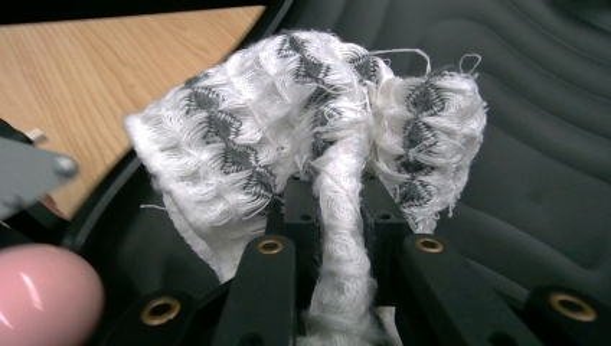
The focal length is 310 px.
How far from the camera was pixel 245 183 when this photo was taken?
0.098 m

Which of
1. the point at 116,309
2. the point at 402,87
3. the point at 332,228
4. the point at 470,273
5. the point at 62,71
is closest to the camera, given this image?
the point at 470,273

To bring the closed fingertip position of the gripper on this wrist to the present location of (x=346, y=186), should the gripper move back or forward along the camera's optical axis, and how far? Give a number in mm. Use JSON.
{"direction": "back", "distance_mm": 25}

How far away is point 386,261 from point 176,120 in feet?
0.252

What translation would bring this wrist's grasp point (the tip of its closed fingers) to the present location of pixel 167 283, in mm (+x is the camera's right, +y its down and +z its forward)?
(-101, 68, 97)

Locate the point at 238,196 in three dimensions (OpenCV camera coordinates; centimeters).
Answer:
(-2.0, 0.7, 9.7)

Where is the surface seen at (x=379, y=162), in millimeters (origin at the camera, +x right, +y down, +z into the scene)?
(27, -4, 114)

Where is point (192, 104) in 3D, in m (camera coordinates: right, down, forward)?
(-0.036, -0.022, 0.101)

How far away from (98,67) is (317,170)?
32.2 cm

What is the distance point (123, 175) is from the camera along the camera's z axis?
0.242 m

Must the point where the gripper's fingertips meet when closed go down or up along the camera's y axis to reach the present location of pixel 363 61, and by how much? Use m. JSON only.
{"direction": "up", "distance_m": 0.047}

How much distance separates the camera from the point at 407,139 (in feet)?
0.353

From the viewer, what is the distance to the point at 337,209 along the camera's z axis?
8.4 centimetres

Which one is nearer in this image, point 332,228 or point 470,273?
point 470,273

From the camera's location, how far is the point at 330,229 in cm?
8.2

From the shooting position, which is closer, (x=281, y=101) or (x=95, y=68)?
(x=281, y=101)

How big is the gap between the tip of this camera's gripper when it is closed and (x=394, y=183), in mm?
23

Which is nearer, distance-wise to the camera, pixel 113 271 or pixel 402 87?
pixel 402 87

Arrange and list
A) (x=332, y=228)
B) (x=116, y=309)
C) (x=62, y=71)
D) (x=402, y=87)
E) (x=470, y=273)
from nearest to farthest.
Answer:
(x=470, y=273)
(x=332, y=228)
(x=402, y=87)
(x=116, y=309)
(x=62, y=71)

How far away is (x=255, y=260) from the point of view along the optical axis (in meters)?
0.066

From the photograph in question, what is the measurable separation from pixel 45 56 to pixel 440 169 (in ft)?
1.215

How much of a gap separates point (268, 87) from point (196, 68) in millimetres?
291

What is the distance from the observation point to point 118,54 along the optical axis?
0.333 m

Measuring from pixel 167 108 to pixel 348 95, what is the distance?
0.059m

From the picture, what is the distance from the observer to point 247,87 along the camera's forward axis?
0.103 metres

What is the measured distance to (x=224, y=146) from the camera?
3.92 inches

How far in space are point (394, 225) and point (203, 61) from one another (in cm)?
35.2
